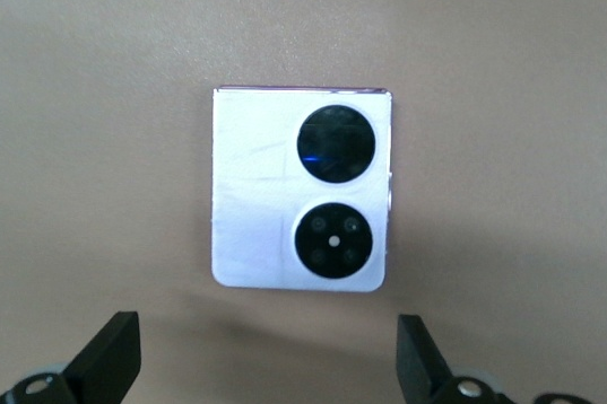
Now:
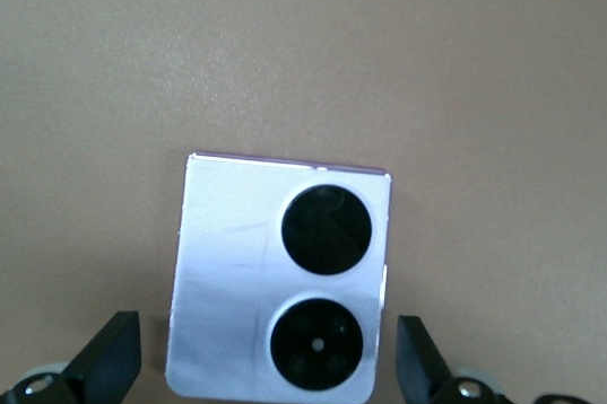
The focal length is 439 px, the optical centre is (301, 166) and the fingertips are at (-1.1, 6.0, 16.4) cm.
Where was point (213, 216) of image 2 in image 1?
[238, 139]
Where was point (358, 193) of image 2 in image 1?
[362, 111]
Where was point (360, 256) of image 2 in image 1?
[366, 165]
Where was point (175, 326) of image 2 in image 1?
[216, 231]
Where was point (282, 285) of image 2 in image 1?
[300, 193]
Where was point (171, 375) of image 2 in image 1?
[216, 270]
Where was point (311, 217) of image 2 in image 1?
[322, 134]
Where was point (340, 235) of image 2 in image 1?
[348, 148]
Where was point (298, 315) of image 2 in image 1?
[316, 218]
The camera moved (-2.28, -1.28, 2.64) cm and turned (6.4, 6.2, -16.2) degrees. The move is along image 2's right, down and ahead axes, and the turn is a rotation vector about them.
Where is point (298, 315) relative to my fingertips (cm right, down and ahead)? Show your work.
Match in image 1: (316, 218)
Lens distortion: small
Corrected for the turn = (316, 218) rotated by (-6.4, -6.2, 16.2) degrees = (246, 264)
Parallax in x = 246 − 298 = -52 px
Pixels from centre = 246 − 301 = -55 px
Depth = (focal length × move right − pixels from centre × move ahead) / parallax = (439 × (-2.28) − (-55) × 2.64) / (-52) = (-1000.92 − (-145.2)) / (-52) = -855.72 / (-52) = 16.5 cm
Right of the camera = (x − centre x) × depth / focal length = (298 − 301) × 16.5 / 439 = -0.1 cm
Down from the camera = (y − centre y) × depth / focal length = (315 − 166) × 16.5 / 439 = 5.6 cm
From the fingertips = (right, down, depth) − fingertips = (-0.1, 5.6, 16.5) − (-1.1, 6.0, 16.4) = (1.0, -0.4, 0.1) cm
Would the fingertips close on that exact spot? yes
